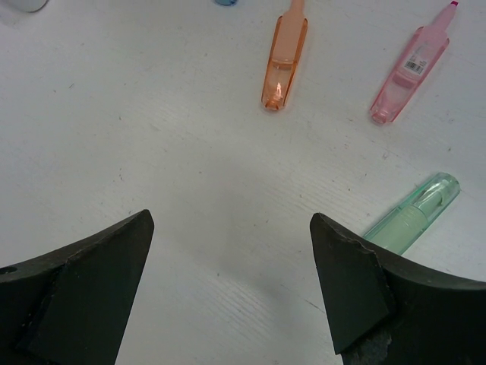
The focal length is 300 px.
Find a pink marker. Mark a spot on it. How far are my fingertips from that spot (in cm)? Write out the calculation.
Where the fingertips would meet: pixel (230, 220), depth ≈ 14.9 cm
Pink marker: pixel (429, 42), depth ≈ 23.0 cm
Forward = object depth - fingertip depth = 23.0 - 14.9 = 8.1 cm
Right of the fingertips ≈ 15.2 cm
Down from the fingertips ≈ -13.0 cm
Straight-line distance = √(forward² + right² + down²) = √(8.1² + 15.2² + (-13.0)²) = 21.6 cm
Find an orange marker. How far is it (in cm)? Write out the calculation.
Position in the image: (291, 30)
Edge pixels: (270, 51), (299, 57)
Size in the image = √((299 - 270)² + (57 - 51)²) = 30 px
True size ≈ 2.5 cm
Distance from the camera = focal length · true size / size in the image = 300 · 2.5 / 30 = 25.0 cm
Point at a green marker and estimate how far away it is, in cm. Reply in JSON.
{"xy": [397, 231], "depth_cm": 21.2}
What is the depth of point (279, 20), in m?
0.26
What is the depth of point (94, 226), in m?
0.27
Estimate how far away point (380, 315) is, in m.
0.08
